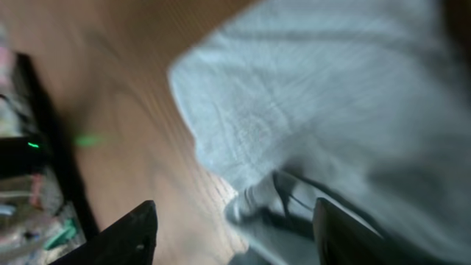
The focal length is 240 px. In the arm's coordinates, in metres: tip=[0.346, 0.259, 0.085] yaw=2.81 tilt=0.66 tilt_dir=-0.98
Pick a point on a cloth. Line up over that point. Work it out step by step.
Cloth: at (319, 91)
Where the gripper would land: (302, 174)
Offset right in the image ≈ 0.011 m
Offset up in the image ≈ 0.059 m
Image right, in the arm's axes = (cos(yaw), sin(yaw)) = (cos(2.81), sin(2.81)) = (-0.946, 0.326)
Image up, in the arm's axes = (-sin(yaw), cos(yaw)) = (-0.326, -0.946)
Move = offset right * image right + offset up * image up = 0.011 * (-0.946, 0.326) + 0.059 * (-0.326, -0.946) = (-0.030, -0.052) m
Goal = tip + move = (0.346, 0.259) + (-0.030, -0.052) = (0.316, 0.207) m
Distance to move = sqrt((-0.030)^2 + (-0.052)^2) = 0.060 m
Lined up before moving (within 0.02 m)? 0.060 >= 0.02, so no
